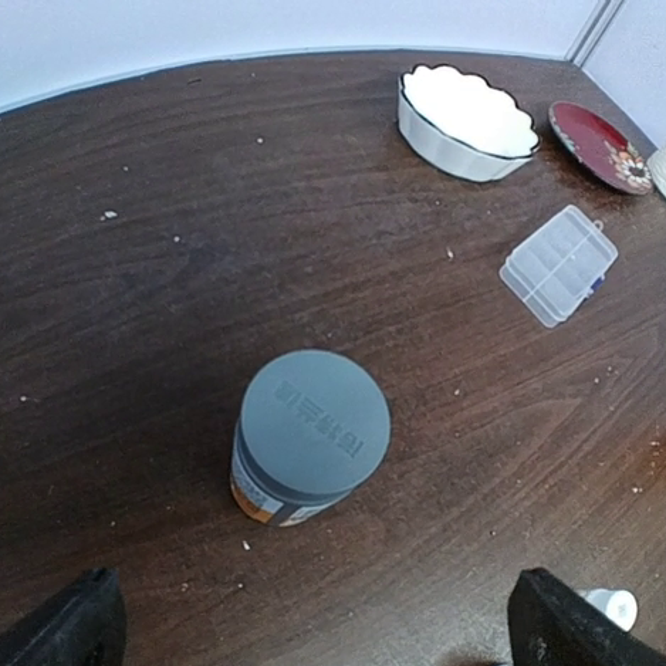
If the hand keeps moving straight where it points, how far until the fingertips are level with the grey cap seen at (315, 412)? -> Something like 74 mm.
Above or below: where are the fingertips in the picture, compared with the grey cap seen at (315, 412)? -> In the picture, the fingertips are below the grey cap seen at (315, 412).
